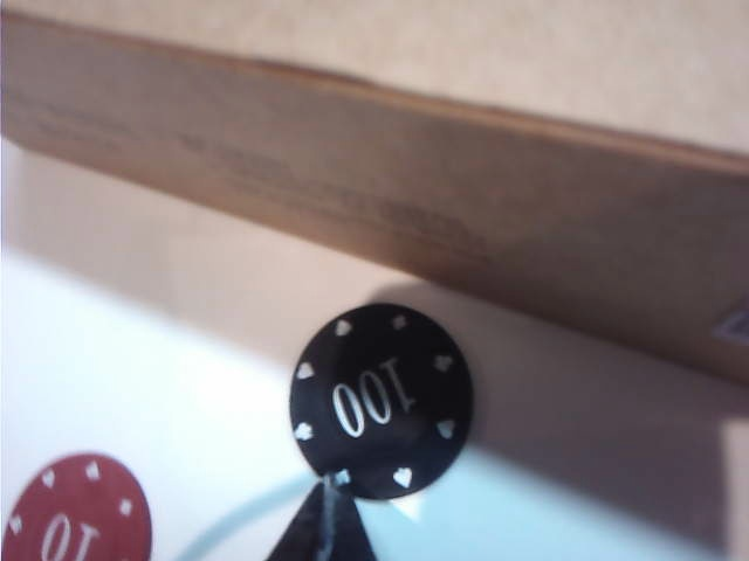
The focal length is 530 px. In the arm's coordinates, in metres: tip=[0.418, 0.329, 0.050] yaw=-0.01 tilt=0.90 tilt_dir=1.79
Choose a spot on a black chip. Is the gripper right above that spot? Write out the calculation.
Black chip: at (380, 401)
Where the gripper would land: (349, 483)
Error right in the image ~ 0.006 m
Error up in the image ~ 0.015 m
Image right, in the arm's axes = (cos(yaw), sin(yaw)) = (cos(-0.01), sin(-0.01)) = (1.000, -0.010)
Image up, in the arm's axes = (-sin(yaw), cos(yaw)) = (0.010, 1.000)
Move = error right * image right + error up * image up = 0.006 * (1.000, -0.010) + 0.015 * (0.010, 1.000) = (0.006, 0.015) m
New position = tip + move = (0.418, 0.329) + (0.006, 0.015) = (0.424, 0.344) m
Distance to move = sqrt(0.006**2 + 0.015**2) = 0.016 m
Lined up (within 0.02 m)? 0.016 < 0.02, so yes
